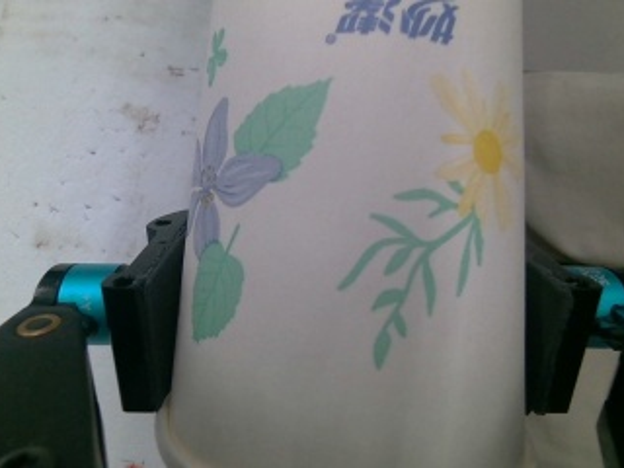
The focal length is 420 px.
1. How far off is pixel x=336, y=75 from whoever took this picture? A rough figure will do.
approx. 7 cm
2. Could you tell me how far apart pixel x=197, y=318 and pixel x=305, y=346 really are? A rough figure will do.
approx. 2 cm
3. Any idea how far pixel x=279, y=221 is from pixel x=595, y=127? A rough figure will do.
approx. 36 cm
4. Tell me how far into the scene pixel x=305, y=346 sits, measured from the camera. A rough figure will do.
approx. 7 cm
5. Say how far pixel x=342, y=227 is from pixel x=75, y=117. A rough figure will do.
approx. 20 cm
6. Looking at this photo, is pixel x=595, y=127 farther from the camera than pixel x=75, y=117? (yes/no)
yes
